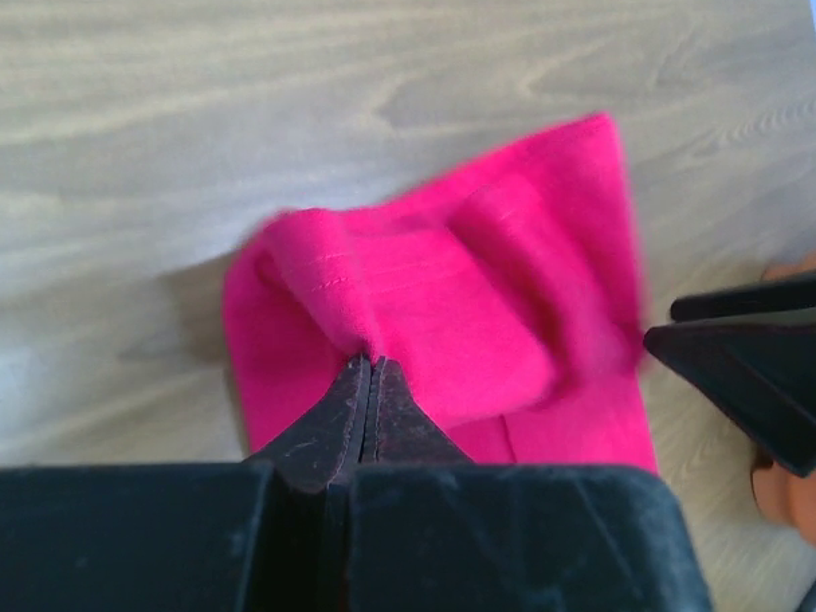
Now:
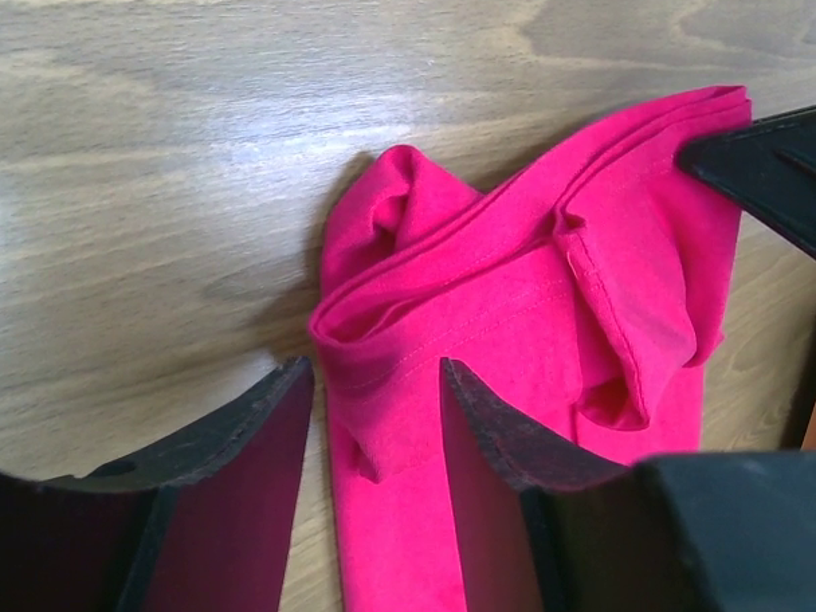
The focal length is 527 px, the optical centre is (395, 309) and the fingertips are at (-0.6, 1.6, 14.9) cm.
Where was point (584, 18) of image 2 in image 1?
[434, 96]
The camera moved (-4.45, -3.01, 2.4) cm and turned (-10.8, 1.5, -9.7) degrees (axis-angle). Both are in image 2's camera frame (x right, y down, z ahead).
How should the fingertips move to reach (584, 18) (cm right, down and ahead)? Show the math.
In image 1: (434, 96)
Lens distortion: small
Without the rotation = (434, 96) rotated by (10.8, -1.5, 9.7) degrees = (471, -20)
Parallax in x = 471 - 584 = -113 px
Pixels from centre = 471 - 395 = 76 px
Depth = (focal length * move right - pixels from centre * move ahead) / parallax = (527 * (-4.45) - 76 * 2.4) / (-113) = (-2345.15 - 182.4) / (-113) = -2527.55 / (-113) = 22.4 cm
Right of the camera ~ 8.1 cm
Down from the camera ~ -12.6 cm
From the fingertips = (right, down, depth) - fingertips = (8.1, -12.6, 22.4) - (-0.6, 1.6, 14.9) = (8.7, -14.2, 7.5) cm
Would closing now pinch that exact spot? no
